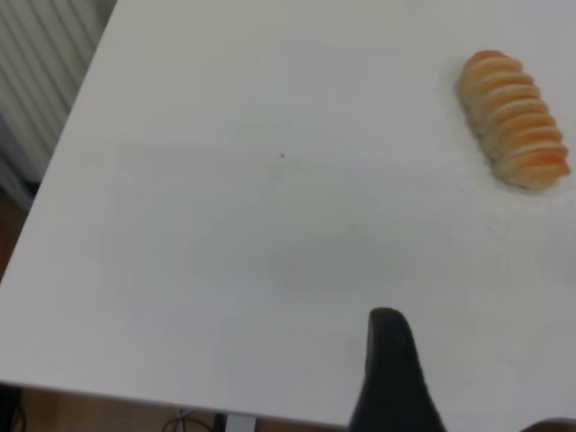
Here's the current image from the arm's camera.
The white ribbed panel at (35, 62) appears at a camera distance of 772 millimetres.
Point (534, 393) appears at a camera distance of 413 millimetres.
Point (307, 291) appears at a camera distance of 449 millimetres.
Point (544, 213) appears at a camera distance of 481 millimetres.
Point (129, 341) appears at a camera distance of 431 millimetres.
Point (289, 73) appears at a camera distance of 552 millimetres.
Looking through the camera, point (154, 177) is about 498 millimetres away.
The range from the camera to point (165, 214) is 481 millimetres.
